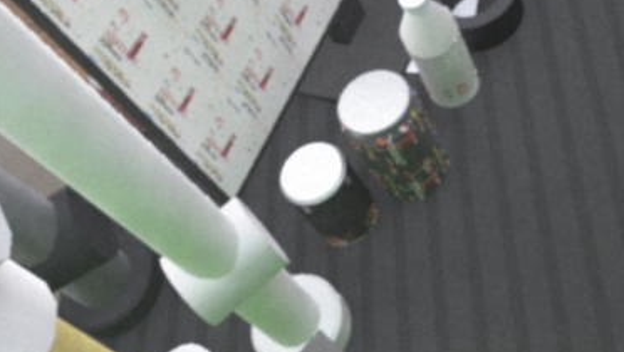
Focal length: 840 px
Input: How far does the camera sit from the bottle near (436, 49)? Answer in cm.
Output: 89.3 cm
Input: Measure how far the can near (329, 193) and the bottle near (436, 49) are from each other. Answer in cm.
Output: 19.5 cm
Input: Between the surface at (327, 20) and the can near (329, 193), which is nearer the lens?
Output: the can near (329, 193)
Input: Find the depth of the surface at (316, 77). Answer in cm.
Output: 107.8 cm
Input: the depth at the surface at (247, 20)? Answer in cm.
Output: 88.5 cm
Input: The surface at (401, 175) — depth? Answer in cm.
Output: 89.2 cm
